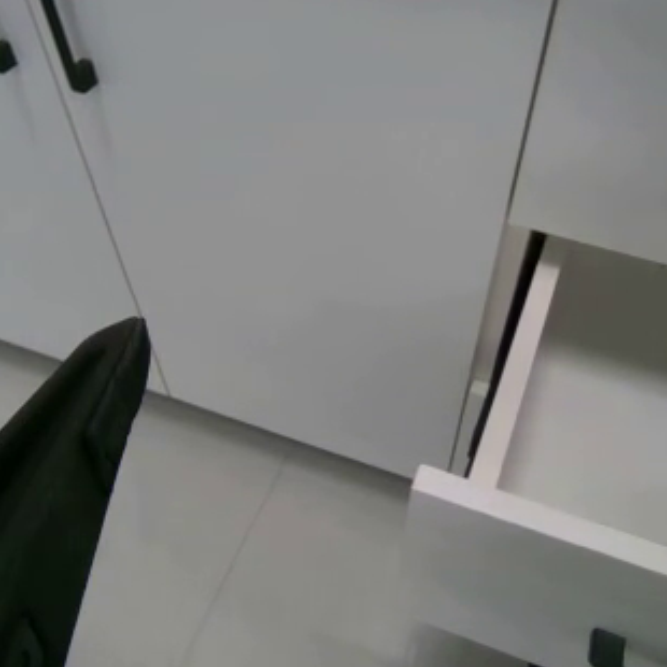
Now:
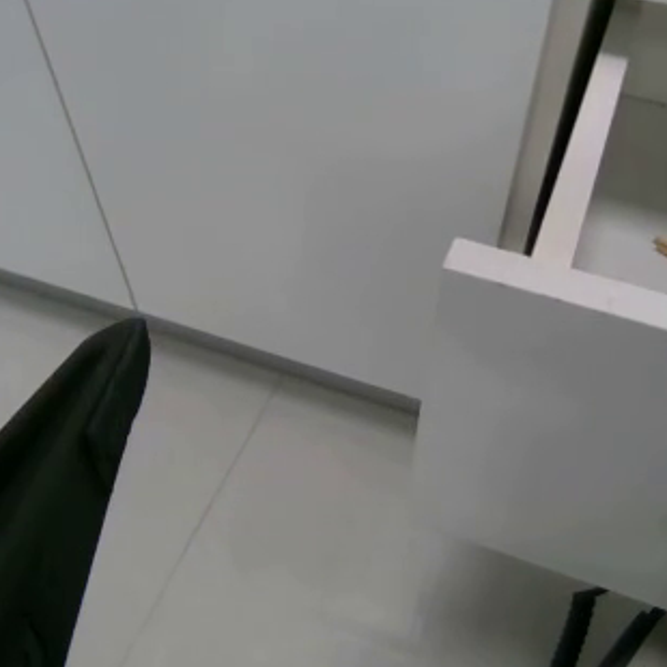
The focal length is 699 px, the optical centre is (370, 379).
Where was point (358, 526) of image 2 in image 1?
[358, 579]
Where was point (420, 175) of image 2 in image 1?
[406, 329]
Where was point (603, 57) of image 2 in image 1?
[541, 267]
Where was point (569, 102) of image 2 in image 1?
[518, 287]
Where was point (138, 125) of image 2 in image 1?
[179, 277]
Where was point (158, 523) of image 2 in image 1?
[189, 578]
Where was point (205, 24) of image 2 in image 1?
[236, 220]
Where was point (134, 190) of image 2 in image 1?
[173, 318]
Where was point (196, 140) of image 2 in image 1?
[226, 291]
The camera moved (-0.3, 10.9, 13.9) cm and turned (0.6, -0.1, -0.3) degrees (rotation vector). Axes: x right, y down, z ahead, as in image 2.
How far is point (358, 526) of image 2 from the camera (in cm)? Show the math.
Same point in image 1: (358, 579)
Lens distortion: small
Without the rotation = (358, 579) rotated by (-0.6, 0.1, 0.3) degrees = (358, 587)
Disparity in y = 587 - 526 = 61 px
Pixels from centre = 587 - 379 = 208 px
Depth = (focal length * move down - pixels from centre * move ahead) / disparity = (699 * 10.9 - 208 * 13.9) / 61 = (7619.1 - 2891.2) / 61 = 4727.9 / 61 = 77.5 cm
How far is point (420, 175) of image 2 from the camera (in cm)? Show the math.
Same point in image 1: (406, 329)
Lens distortion: small
Without the rotation = (406, 329) rotated by (-0.6, 0.1, 0.3) degrees = (407, 337)
Disparity in y = 337 - 175 = 162 px
Pixels from centre = 337 - 379 = -42 px
Depth = (focal length * move down - pixels from centre * move ahead) / disparity = (699 * 10.9 - (-42) * 13.9) / 162 = (7619.1 - (-583.8)) / 162 = 8202.9 / 162 = 50.6 cm
